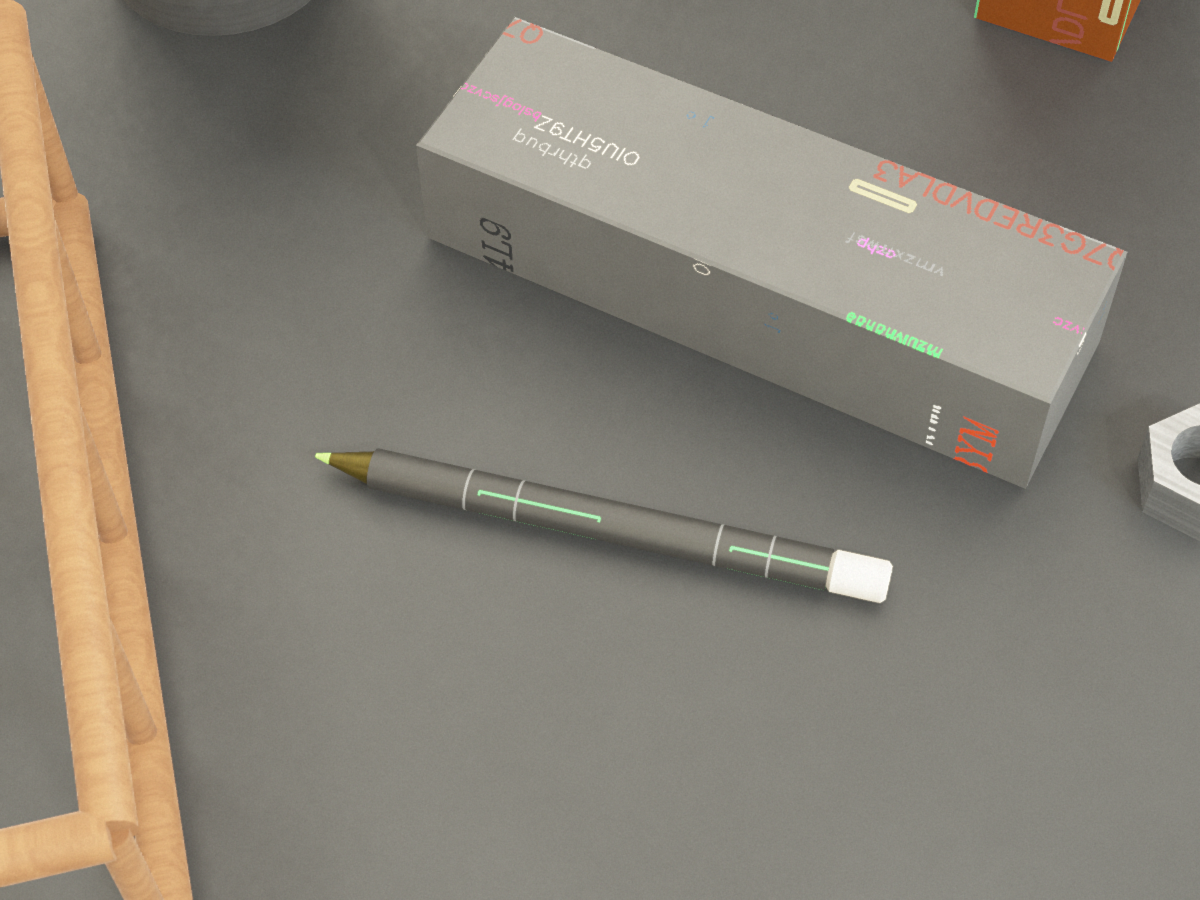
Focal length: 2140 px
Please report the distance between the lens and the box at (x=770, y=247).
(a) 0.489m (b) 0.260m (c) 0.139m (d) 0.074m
(a)
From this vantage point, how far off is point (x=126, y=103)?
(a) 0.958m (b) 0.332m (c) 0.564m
(c)
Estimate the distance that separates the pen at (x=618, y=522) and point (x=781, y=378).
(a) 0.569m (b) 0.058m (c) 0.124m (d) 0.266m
(b)
